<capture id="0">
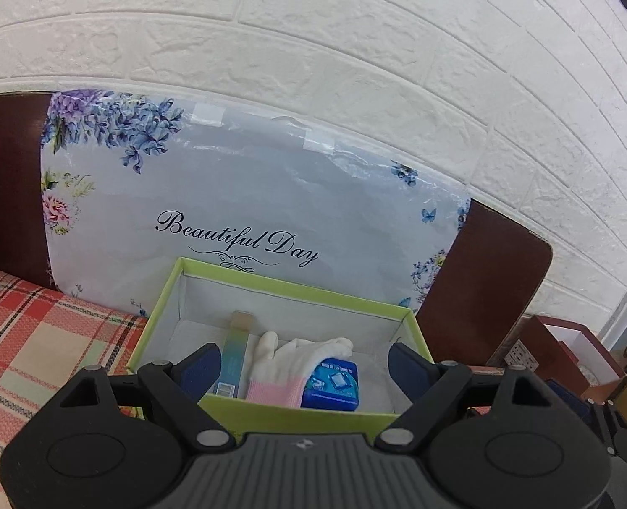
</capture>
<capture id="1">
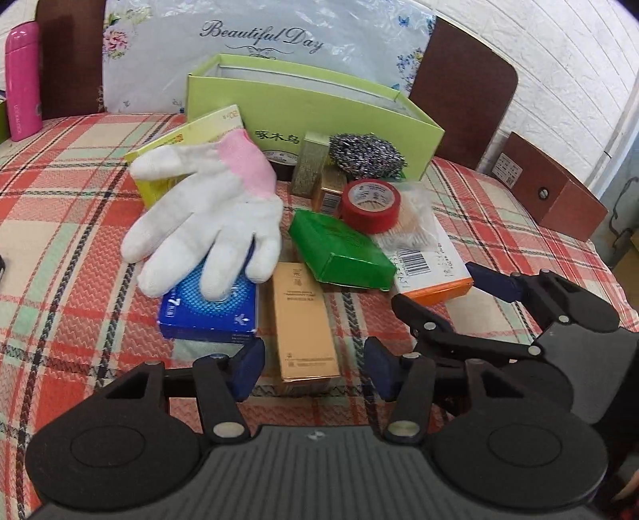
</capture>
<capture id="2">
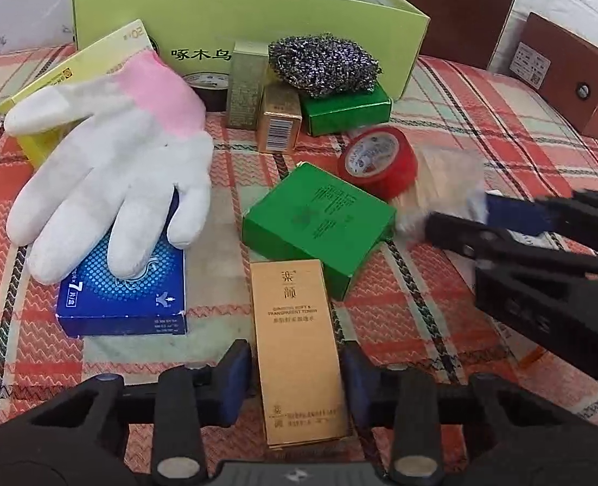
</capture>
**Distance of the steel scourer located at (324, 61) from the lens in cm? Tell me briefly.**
The depth is 24.8 cm.

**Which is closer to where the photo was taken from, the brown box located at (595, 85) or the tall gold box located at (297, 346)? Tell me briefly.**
The tall gold box is nearer the lens.

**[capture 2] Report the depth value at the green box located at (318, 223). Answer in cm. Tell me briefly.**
19.4 cm or so.

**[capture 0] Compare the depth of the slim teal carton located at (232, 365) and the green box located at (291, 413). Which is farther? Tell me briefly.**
The slim teal carton.

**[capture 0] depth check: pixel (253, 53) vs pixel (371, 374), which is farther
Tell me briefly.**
The farther one is pixel (371, 374).

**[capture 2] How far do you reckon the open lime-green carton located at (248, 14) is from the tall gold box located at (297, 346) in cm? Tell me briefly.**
My estimate is 23.5 cm.

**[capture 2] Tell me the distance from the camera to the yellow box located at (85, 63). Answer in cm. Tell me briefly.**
Approximately 19.7 cm.

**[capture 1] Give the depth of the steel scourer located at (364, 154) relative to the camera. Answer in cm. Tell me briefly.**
Estimated at 25.2 cm.

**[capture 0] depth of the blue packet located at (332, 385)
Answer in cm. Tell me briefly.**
27.2 cm from the camera.

